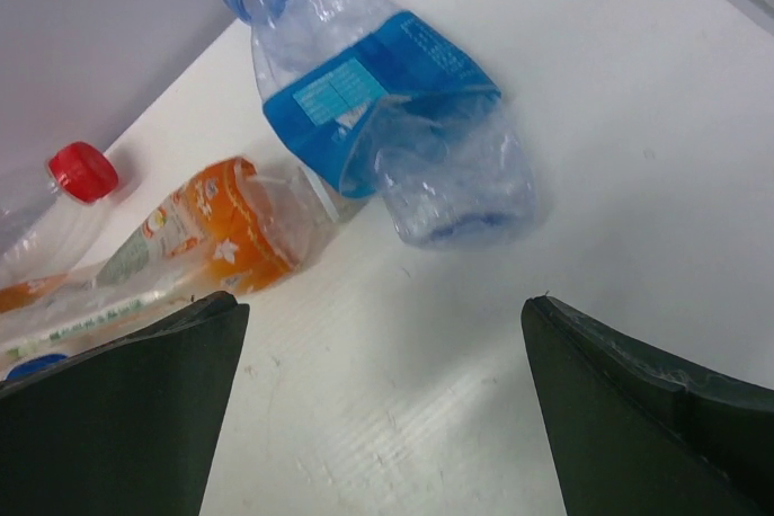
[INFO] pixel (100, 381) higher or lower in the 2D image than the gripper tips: Lower.
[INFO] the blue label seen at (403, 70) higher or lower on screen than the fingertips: Higher.
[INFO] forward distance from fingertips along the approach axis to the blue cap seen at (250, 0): 179mm.
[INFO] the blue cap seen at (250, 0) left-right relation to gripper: Left.
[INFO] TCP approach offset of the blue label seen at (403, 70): 113mm.
